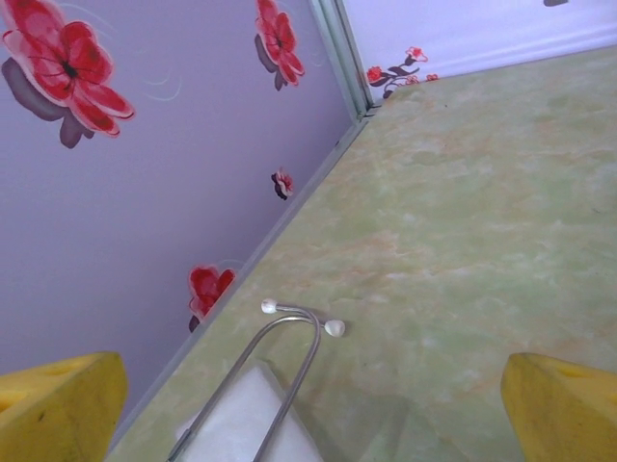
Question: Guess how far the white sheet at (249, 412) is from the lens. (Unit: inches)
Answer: ~9.2 in

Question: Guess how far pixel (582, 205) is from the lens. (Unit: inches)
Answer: ~10.9 in

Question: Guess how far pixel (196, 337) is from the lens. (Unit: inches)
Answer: ~15.9 in

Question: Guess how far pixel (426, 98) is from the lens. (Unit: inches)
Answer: ~20.6 in

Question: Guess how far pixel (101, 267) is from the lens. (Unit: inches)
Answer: ~13.2 in

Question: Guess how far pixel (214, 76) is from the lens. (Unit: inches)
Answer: ~16.6 in

